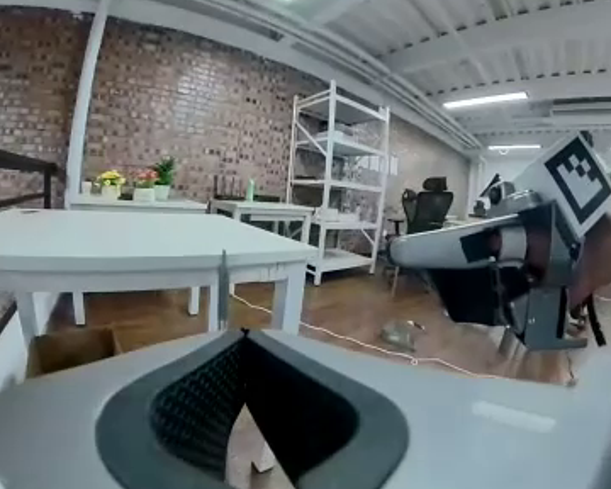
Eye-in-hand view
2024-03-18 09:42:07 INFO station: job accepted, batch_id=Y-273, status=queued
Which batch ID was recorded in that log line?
Y-273
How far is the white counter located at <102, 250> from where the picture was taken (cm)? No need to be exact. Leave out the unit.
37
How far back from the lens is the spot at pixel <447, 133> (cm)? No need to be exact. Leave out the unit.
499
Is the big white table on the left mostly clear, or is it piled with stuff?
The big white table on the left is mostly clear.
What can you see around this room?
I can see white tables, potted plants, a metal shelving unit, an office chair, a brick wall, a cable on the floor and gripper fingers up close.
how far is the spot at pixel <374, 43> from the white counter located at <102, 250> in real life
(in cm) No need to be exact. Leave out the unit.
365
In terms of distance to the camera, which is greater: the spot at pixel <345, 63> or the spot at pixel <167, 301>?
spot at pixel <345, 63>
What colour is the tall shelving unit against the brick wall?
The shelving unit is white.
